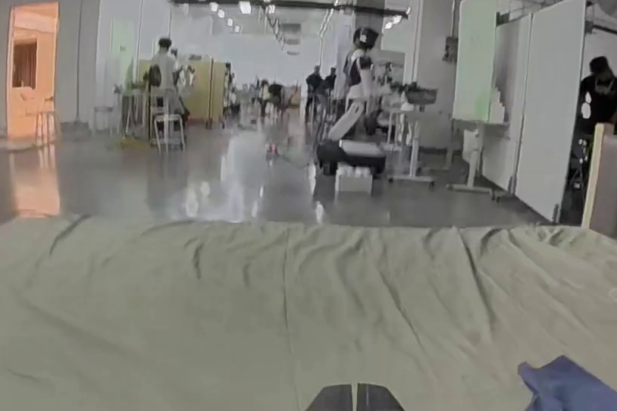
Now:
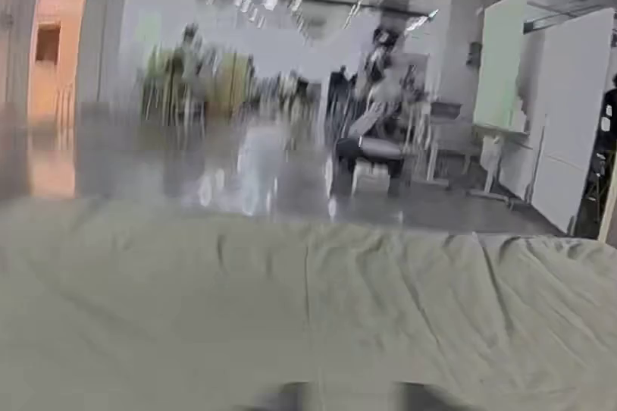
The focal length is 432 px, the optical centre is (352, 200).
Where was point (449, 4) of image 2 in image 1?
[422, 0]
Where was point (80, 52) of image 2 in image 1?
[57, 69]
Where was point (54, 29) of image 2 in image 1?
[30, 46]
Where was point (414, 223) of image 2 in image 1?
[398, 221]
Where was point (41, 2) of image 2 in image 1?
[15, 21]
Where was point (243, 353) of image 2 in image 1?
[221, 363]
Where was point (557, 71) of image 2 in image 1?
[534, 60]
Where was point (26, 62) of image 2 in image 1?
[3, 82]
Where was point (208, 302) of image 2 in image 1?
[186, 314]
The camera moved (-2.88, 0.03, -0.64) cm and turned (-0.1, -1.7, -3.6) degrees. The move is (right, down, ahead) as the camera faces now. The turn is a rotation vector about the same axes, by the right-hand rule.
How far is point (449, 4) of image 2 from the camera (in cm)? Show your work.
In image 1: (422, 0)
Lens distortion: too large to triangulate
Estimated depth ≈ 581.1 cm
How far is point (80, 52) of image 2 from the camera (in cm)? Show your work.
In image 1: (57, 69)
Lens distortion: too large to triangulate
Estimated depth ≈ 603.4 cm
